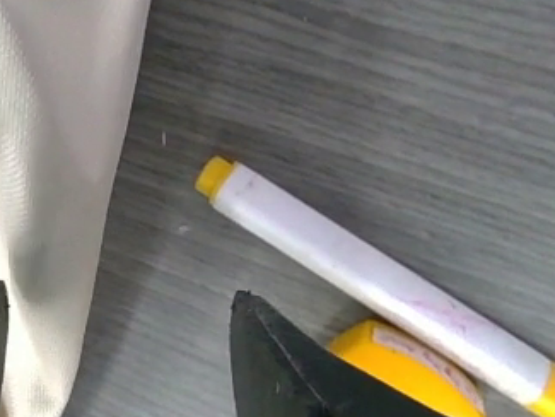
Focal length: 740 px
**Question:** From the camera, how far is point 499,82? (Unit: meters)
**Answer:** The depth is 0.178 m.

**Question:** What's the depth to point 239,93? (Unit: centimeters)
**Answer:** Point 239,93 sits about 18.9 cm away.

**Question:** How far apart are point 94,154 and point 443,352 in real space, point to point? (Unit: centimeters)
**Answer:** 9.4 cm or so.

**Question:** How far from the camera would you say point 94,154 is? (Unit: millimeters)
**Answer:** Around 155 mm.

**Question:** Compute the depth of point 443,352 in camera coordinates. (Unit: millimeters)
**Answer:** Somewhere near 183 mm.

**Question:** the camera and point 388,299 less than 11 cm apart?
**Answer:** No

